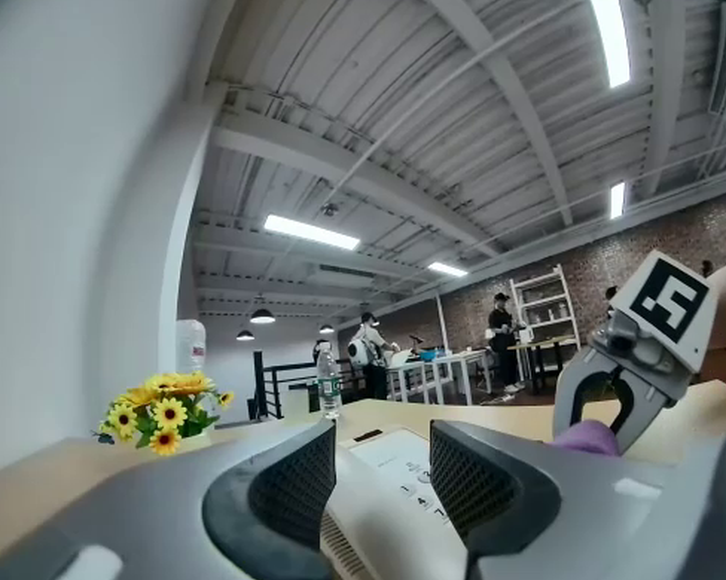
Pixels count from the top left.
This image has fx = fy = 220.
[request] Depth estimate for the point at (563, 304), please.
(A) 8.3 metres (B) 3.4 metres (C) 13.0 metres (D) 5.3 metres
[reply] B
[request] How far is it from the point at (371, 214) over to the point at (451, 445)?
(A) 3.5 metres (B) 2.1 metres (C) 6.0 metres
[reply] A
[request] Range to the point at (335, 125)?
(A) 2.0 metres (B) 1.4 metres
[reply] A
[request] Depth of the point at (476, 327) from the viewer?
(A) 4.5 metres (B) 10.3 metres (C) 6.8 metres
[reply] A
[request] The point at (371, 214) is how far from the camera?
(A) 16.2 metres (B) 7.4 metres (C) 35.6 metres (D) 3.4 metres
[reply] D
[request] Using depth, how far is the point at (253, 460) from the point at (335, 125)?
(A) 0.4 metres (B) 1.4 metres (C) 2.6 metres (D) 0.8 metres
[reply] C
[request] depth check: the point at (301, 435) vs the point at (253, 460), which is farther
(A) the point at (253, 460) (B) the point at (301, 435)
[reply] B
